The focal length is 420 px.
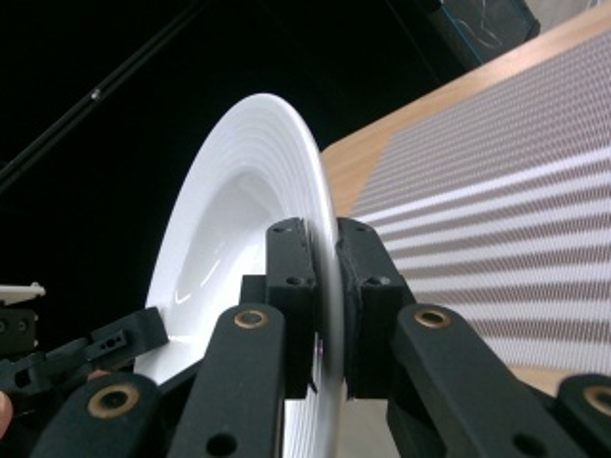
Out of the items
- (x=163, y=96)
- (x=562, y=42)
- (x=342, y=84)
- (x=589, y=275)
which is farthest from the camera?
(x=342, y=84)

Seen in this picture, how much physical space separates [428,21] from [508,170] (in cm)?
119.8

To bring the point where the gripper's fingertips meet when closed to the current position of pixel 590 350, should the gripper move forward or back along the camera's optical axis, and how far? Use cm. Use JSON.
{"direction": "forward", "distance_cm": 7.6}

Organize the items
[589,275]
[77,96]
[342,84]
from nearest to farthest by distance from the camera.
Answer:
[589,275]
[77,96]
[342,84]

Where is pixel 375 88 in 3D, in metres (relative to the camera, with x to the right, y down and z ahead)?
(0.245, -0.497, 1.482)

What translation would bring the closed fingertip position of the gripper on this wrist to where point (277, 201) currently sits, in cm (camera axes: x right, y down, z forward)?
(-1.5, -1.9, 6.9)

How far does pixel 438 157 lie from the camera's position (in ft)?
1.329

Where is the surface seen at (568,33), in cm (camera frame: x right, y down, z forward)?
(23.9, -17.9, 38.9)

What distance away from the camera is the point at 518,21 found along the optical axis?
5.826 ft

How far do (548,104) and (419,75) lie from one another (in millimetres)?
1165

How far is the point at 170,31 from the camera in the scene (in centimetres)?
125.7

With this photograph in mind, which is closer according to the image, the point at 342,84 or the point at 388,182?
the point at 388,182

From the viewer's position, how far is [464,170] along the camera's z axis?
1.162ft

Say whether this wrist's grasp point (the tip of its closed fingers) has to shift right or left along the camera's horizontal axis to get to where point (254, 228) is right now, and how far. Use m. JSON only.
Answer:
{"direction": "left", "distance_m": 0.028}

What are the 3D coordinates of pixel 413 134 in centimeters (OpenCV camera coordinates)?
(12.3, -10.8, 48.1)

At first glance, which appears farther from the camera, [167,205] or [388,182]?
[167,205]

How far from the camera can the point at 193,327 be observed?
227 mm

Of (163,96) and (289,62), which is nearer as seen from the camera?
(163,96)

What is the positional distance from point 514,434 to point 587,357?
174mm

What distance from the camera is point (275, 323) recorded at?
70mm

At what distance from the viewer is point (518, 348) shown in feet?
0.700

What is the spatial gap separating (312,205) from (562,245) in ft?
0.608

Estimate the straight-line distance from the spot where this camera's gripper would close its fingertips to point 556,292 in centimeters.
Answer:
16.7

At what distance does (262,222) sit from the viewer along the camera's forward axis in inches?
7.95

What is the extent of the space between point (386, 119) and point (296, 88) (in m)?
1.052

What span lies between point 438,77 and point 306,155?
4.728 feet

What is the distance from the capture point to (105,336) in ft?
0.751
